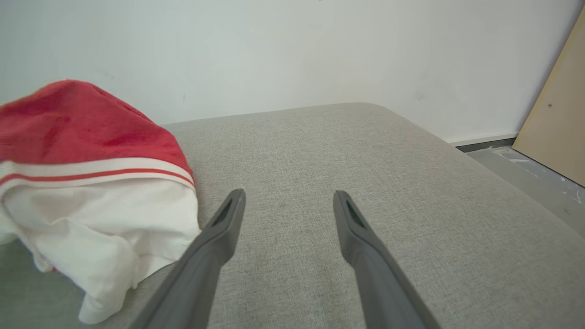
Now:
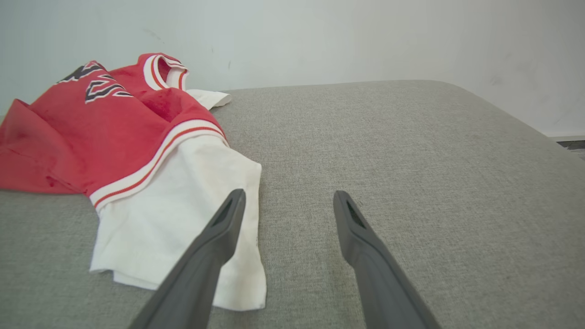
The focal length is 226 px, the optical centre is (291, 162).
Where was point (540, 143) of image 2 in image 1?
[430, 146]
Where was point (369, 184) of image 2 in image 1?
[292, 190]
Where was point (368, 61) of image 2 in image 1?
[310, 88]
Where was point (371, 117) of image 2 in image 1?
[302, 138]
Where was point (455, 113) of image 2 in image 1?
[369, 129]
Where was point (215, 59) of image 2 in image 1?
[171, 93]
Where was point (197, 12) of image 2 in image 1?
[151, 53]
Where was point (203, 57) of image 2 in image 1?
[159, 92]
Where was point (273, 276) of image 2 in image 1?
hidden
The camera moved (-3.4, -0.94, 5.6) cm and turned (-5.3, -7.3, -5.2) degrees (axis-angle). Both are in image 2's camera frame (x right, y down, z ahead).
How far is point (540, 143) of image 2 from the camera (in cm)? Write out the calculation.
In image 1: (430, 146)
Lens distortion: too large to triangulate
Depth ≈ 24.0 cm
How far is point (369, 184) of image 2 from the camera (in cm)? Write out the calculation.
In image 1: (292, 190)
Lens distortion: small
With the camera's turn undone = (292, 190) rotated by (5.3, 7.3, 5.2) degrees = (319, 170)
Shift in x = 319 − 369 = -50 px
Pixels from centre = 319 − 291 = 28 px
Depth = (focal length × move right − pixels from centre × move ahead) ÷ shift = (226 × (-3.4) − 28 × 5.6) ÷ (-50) = (-768.4 − 156.8) ÷ (-50) = -925.2 ÷ (-50) = 18.5 cm
